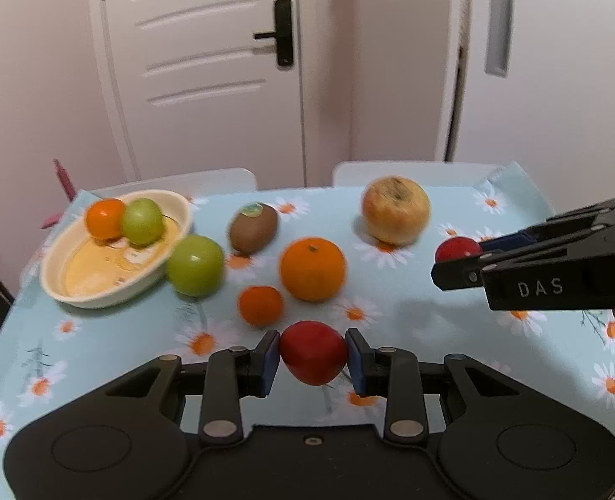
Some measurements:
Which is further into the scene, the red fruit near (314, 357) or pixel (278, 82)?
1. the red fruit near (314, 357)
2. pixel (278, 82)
2
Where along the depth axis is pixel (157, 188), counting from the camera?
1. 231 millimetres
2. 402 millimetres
2
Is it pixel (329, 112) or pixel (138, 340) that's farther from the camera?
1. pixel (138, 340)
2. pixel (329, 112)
2
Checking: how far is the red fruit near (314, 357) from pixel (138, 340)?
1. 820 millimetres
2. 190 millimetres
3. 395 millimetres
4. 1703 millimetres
2
